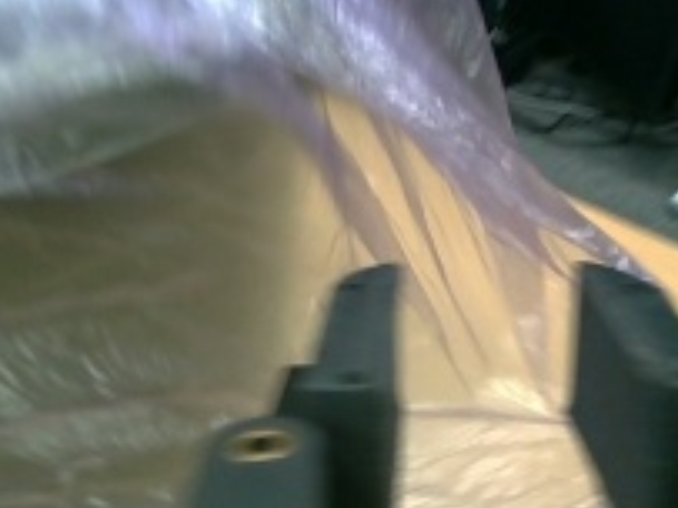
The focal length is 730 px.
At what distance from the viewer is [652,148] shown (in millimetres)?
1774

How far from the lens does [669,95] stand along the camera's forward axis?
5.314 ft

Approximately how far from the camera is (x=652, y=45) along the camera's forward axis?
1576mm

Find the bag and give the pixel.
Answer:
(485, 282)

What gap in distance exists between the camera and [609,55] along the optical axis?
1.72 m

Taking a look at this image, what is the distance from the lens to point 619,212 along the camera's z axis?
1549 millimetres
